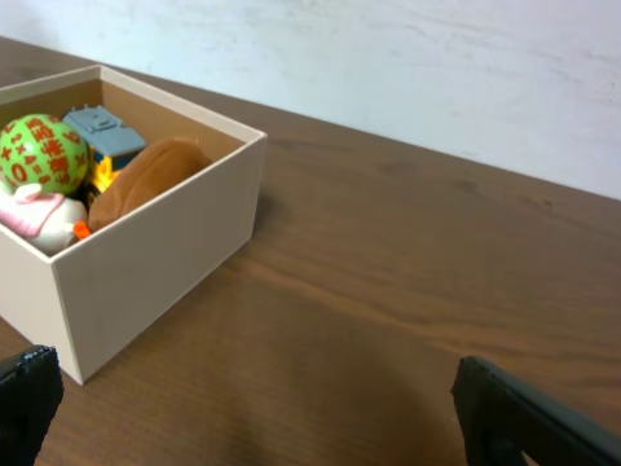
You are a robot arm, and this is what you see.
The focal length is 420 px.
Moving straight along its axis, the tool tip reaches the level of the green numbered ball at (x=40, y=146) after 0.22 m.
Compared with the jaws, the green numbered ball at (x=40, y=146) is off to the left.
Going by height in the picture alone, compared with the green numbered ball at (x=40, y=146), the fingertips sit lower.
